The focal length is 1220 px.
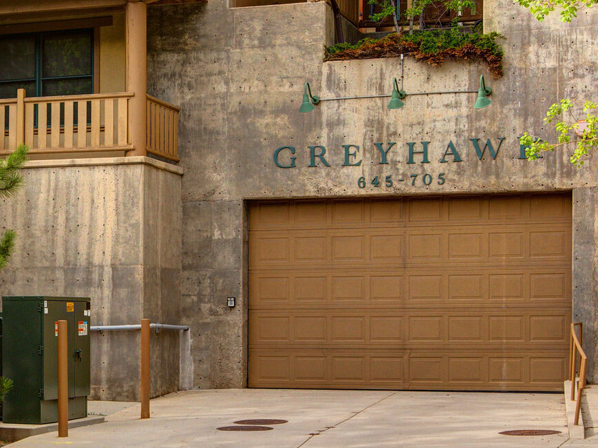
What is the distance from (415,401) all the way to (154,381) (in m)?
3.83

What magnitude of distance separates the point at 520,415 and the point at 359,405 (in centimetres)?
221

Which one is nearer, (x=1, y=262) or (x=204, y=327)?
(x=1, y=262)

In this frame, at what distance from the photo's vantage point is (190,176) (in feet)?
61.8

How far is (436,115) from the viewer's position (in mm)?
17726

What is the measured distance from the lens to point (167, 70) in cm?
1910

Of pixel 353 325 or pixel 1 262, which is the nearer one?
pixel 1 262

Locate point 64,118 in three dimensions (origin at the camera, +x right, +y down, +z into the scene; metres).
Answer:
(-3.76, -1.68, 19.39)

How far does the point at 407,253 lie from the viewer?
18.1 meters

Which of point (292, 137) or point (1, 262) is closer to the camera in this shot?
point (1, 262)

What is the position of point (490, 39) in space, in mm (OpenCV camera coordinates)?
(2725, -2629, 17346)

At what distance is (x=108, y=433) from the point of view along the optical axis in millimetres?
13341

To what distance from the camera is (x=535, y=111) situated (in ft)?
56.8

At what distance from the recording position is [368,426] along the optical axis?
13.4m

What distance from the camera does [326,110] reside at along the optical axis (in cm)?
1823

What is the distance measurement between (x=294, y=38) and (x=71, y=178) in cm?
397

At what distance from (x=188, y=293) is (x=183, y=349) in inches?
33.3

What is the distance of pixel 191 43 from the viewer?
62.4 feet

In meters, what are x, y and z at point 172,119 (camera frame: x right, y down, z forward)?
(-1.96, -1.62, 18.75)

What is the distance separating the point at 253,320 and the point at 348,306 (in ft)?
4.90

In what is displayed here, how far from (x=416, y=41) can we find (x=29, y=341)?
24.8 ft
